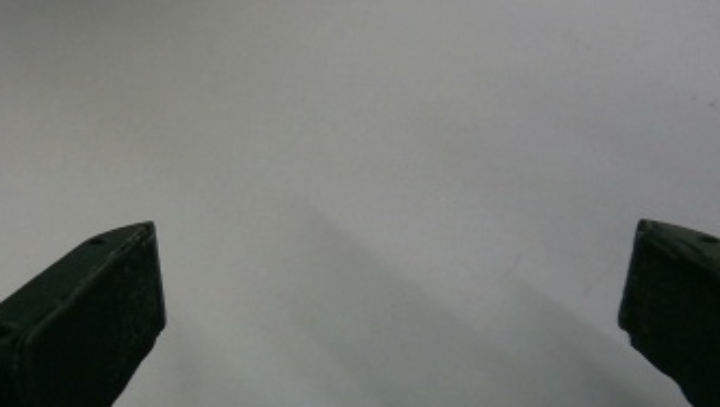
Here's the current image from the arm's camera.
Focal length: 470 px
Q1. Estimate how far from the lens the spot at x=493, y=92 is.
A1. Depth: 0.163 meters.

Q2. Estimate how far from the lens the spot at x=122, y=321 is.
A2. Depth: 0.076 meters.

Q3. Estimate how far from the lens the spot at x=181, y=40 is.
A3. Depth: 0.205 meters.

